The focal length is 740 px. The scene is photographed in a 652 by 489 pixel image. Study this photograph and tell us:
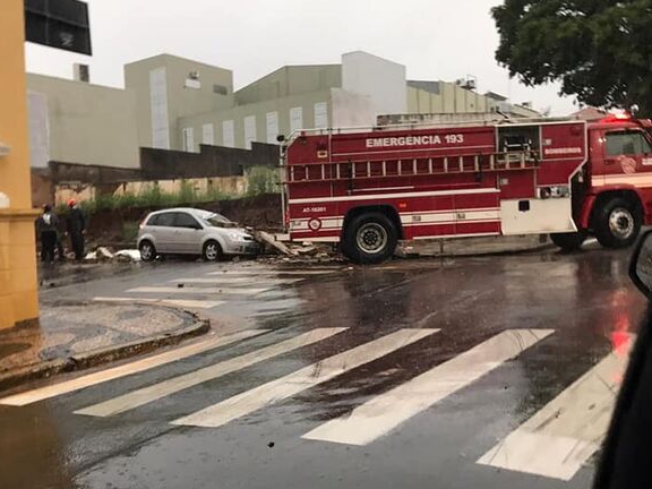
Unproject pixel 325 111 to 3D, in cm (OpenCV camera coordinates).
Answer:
(-5, -766, 4305)

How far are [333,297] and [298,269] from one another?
5.45 meters

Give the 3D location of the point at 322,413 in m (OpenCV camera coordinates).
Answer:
(-0.03, 1.27, 5.55)

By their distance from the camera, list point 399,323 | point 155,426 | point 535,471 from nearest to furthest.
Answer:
point 535,471, point 155,426, point 399,323

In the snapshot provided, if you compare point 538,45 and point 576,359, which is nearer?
point 576,359

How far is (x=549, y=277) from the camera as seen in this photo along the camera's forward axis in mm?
12953

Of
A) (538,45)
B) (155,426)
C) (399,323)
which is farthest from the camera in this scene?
(538,45)

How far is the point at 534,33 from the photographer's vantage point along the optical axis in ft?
90.0

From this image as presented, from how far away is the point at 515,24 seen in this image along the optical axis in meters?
29.6

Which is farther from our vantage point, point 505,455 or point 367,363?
point 367,363

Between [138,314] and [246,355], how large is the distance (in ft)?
12.6

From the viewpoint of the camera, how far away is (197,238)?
21.4m

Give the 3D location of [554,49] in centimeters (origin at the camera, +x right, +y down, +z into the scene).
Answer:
(806, -691, 2701)

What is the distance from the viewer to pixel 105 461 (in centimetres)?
472

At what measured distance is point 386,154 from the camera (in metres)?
17.4

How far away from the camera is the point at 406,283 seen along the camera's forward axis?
13.3 m

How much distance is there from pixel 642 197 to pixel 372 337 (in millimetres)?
11194

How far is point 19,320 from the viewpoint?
32.3 ft

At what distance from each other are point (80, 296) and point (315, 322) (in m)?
6.67

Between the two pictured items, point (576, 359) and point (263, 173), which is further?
point (263, 173)

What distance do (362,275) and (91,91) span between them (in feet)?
85.0

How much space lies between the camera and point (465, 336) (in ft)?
27.1

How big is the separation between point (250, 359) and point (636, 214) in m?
12.5
